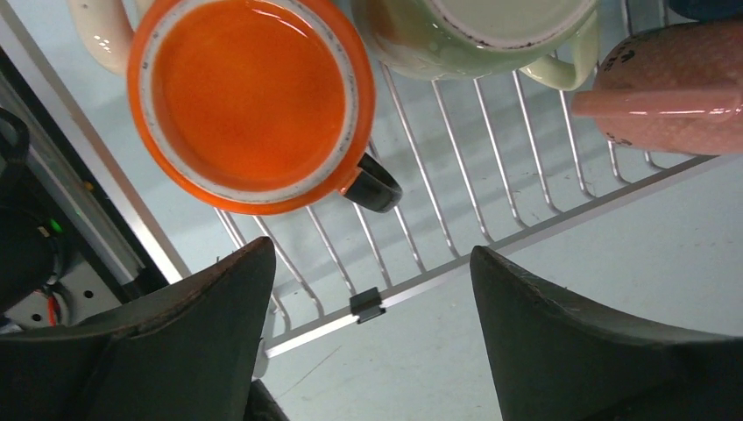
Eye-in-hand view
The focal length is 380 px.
Looking down the gripper's axis, the fingertips are behind the orange cup at column 251, row 81 by 3 cm.
The pale green cup at column 437, row 39 appears at a camera distance of 13 cm.
The sideways correction needed to align the end effector with the pale green cup at column 437, row 39 is 2 cm to the right.
Relative to my fingers, the orange cup at column 251, row 81 is on my left.
